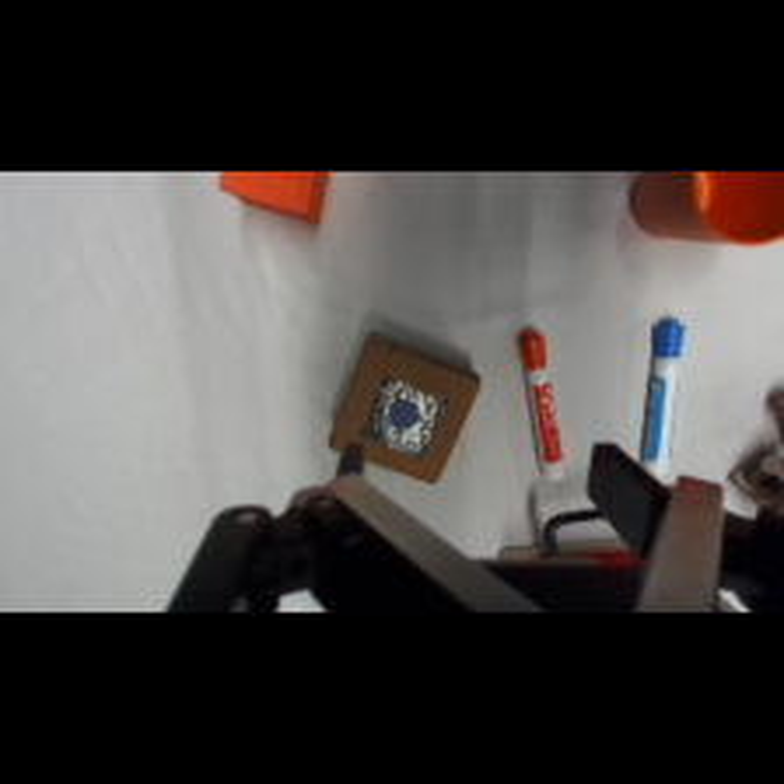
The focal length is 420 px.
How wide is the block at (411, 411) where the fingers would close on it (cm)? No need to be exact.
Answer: 9 centimetres
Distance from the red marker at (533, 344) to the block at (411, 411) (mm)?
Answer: 107 millimetres
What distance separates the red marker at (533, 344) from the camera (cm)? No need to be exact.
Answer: 32 centimetres
